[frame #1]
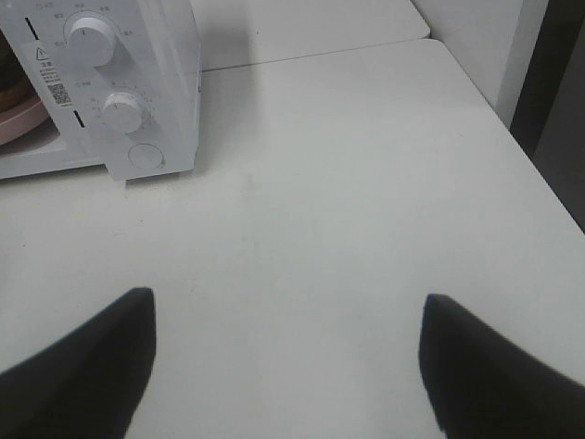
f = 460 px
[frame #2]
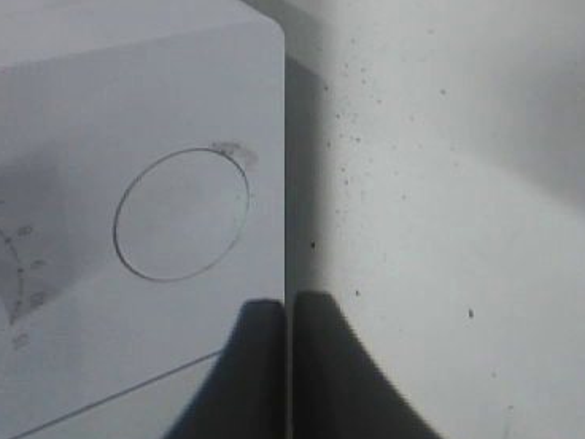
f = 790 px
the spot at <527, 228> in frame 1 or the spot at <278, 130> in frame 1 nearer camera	The spot at <527, 228> in frame 1
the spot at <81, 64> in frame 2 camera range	0.155 metres
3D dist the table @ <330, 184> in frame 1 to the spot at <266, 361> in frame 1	0.206 metres
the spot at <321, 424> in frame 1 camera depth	0.342 metres
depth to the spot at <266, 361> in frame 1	0.377 metres
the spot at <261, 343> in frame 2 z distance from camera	0.102 metres
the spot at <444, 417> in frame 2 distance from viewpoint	0.189 metres
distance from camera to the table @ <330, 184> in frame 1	0.501 metres
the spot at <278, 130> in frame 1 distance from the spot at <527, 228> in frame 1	0.296 metres
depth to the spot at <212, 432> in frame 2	0.082 metres
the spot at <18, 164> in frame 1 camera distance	0.510 metres
